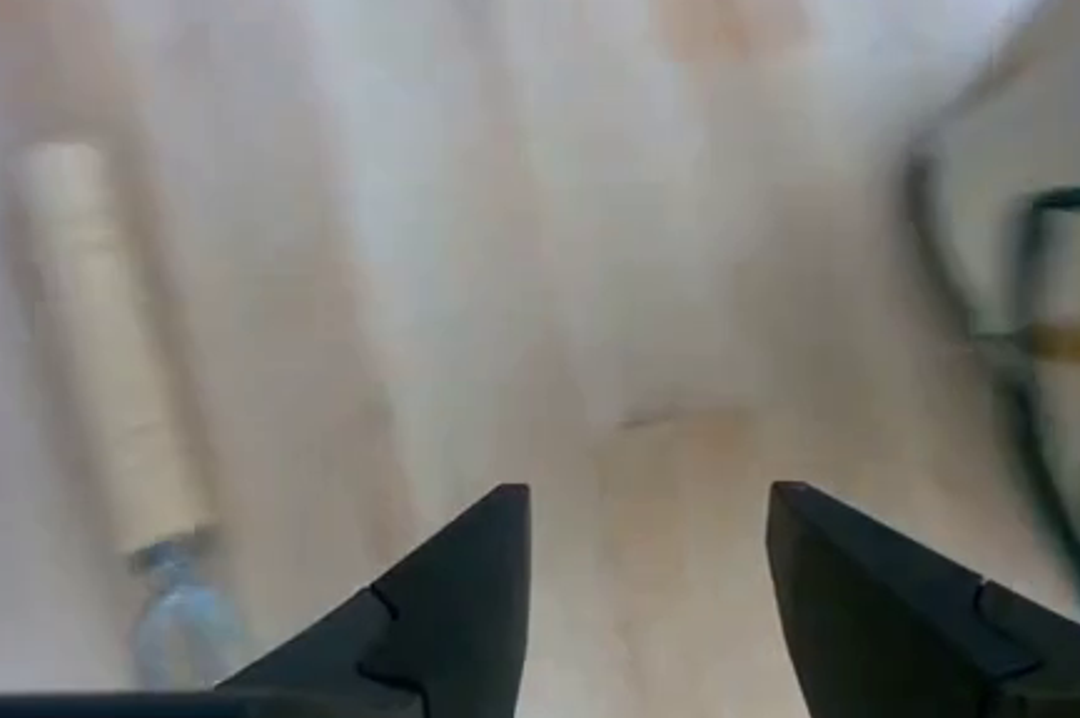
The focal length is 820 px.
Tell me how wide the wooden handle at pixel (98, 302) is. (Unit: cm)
1.9 cm.

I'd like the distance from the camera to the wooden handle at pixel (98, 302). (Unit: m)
0.189 m.

